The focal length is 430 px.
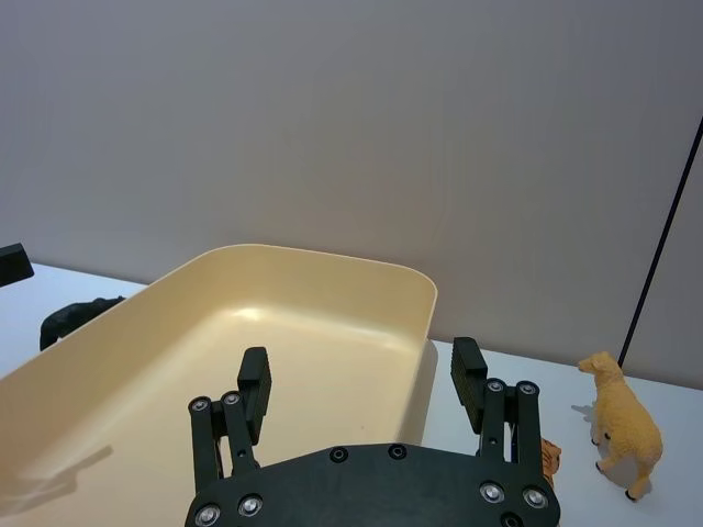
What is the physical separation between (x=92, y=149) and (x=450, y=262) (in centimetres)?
43.6

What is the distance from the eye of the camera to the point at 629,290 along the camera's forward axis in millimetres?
401

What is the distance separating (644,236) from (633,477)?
20.0 cm

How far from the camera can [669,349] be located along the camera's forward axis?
0.410 metres

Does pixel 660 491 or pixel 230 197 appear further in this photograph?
pixel 230 197

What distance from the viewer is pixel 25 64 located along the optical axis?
484 millimetres

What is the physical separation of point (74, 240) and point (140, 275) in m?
0.104

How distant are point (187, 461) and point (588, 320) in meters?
0.380

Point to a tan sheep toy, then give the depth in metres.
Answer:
[625, 422], 0.298 metres

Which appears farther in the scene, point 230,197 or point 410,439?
point 230,197

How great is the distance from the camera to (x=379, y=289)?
0.441 m

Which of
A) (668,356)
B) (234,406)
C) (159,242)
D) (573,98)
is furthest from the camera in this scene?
(159,242)

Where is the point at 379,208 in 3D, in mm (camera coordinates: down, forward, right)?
(-56, 441, 26)

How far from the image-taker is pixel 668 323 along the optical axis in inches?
15.78

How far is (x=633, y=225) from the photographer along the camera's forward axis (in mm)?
380

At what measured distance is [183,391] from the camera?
0.379 metres

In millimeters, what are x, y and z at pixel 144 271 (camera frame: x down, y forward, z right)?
(11, 562, -274)

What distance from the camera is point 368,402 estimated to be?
0.380 meters
